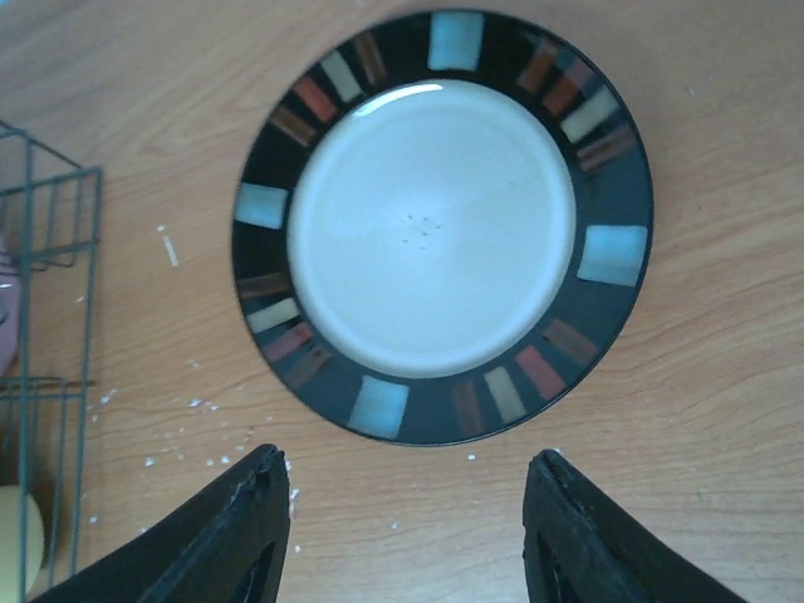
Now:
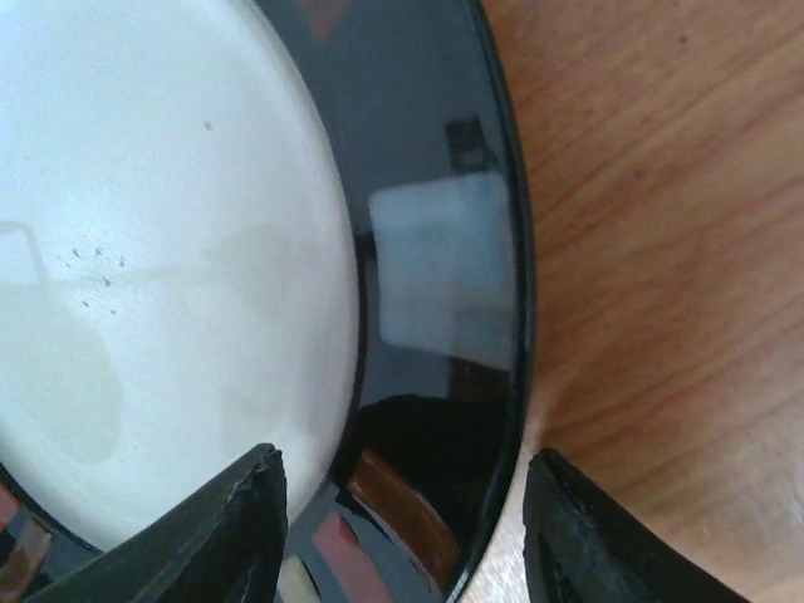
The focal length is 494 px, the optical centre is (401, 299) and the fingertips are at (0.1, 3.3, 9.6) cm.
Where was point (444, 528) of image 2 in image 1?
[592, 345]
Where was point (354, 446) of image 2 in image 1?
[549, 318]
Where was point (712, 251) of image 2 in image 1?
[697, 276]
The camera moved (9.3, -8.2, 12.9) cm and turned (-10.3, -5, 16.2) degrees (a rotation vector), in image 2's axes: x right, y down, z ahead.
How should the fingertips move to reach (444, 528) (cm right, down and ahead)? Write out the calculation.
Same point in image 1: (592, 345)
Lens distortion: small
With the camera's turn undone = (592, 345) rotated by (10.3, 5, -16.2) degrees = (638, 193)
Disparity in y = 193 - 528 = -335 px
Pixels from centre = 193 - 299 = -106 px
Depth = (focal length * move down - pixels from centre * move ahead) / disparity = (494 * (-8.2) - (-106) * 12.9) / (-335) = (-4050.8 - (-1367.4)) / (-335) = -2683.4 / (-335) = 8.0 cm
Right of the camera = (x - centre x) * depth / focal length = (444 - 401) * 8.0 / 494 = 0.7 cm
Down from the camera = (y - centre y) * depth / focal length = (528 - 299) * 8.0 / 494 = 3.7 cm
Offset = (right, down, depth) - fingertips = (0.7, 3.7, 8.0) - (0.1, 3.3, 9.6) = (0.6, 0.4, -1.6) cm
Between the fingers? yes
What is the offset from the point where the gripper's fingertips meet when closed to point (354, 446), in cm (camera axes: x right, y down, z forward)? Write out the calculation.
Same point in image 1: (549, 318)
Lens distortion: small
With the camera's turn undone = (549, 318) rotated by (10.3, 5, -16.2) degrees = (586, 178)
Disparity in y = 178 - 446 = -268 px
Pixels from centre = 178 - 299 = -121 px
Depth = (focal length * move down - pixels from centre * move ahead) / disparity = (494 * (-8.2) - (-121) * 12.9) / (-268) = (-4050.8 - (-1560.9)) / (-268) = -2489.9 / (-268) = 9.3 cm
Right of the camera = (x - centre x) * depth / focal length = (354 - 401) * 9.3 / 494 = -0.9 cm
Down from the camera = (y - centre y) * depth / focal length = (446 - 299) * 9.3 / 494 = 2.8 cm
Offset = (right, down, depth) - fingertips = (-0.9, 2.8, 9.3) - (0.1, 3.3, 9.6) = (-1.0, -0.5, -0.3) cm
Between the fingers? yes
